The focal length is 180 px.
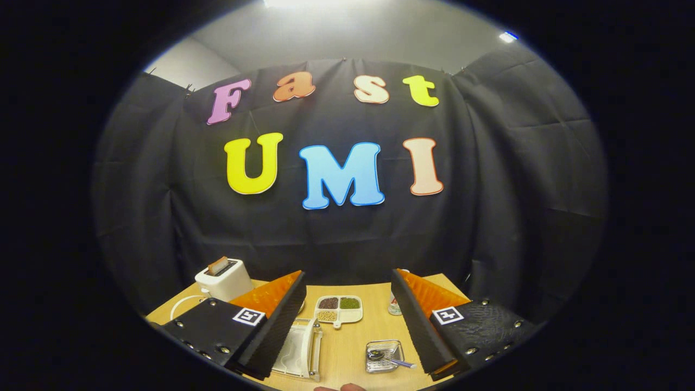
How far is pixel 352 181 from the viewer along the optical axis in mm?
729

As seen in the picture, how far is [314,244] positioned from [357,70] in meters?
1.03

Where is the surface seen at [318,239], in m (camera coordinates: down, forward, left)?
(0.180, 0.728, 0.142)

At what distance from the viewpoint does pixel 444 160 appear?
0.75m

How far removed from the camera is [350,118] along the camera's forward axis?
711 mm

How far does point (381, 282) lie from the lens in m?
0.76

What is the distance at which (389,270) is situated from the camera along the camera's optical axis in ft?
2.48

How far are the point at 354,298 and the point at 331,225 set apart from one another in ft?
1.15

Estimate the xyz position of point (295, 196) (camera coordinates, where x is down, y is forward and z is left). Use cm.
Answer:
(-2.7, 71.1, 23.6)

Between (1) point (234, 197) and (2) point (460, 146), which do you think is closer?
(1) point (234, 197)

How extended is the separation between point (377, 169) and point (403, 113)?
0.36 metres

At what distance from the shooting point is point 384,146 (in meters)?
0.73

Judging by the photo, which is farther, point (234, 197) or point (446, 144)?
point (446, 144)

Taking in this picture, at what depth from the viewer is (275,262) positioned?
71.4 cm

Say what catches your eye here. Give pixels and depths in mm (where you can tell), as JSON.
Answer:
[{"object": "wooden table", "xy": [347, 347]}, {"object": "white toaster", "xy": [223, 278], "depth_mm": 407}, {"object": "small bottle", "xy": [395, 307]}, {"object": "dish rack", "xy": [310, 347]}, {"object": "white four-compartment tray", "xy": [339, 310], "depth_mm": 477}, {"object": "basket", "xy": [383, 355]}]

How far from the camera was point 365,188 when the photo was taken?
73.2cm

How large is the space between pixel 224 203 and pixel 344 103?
30.38 inches
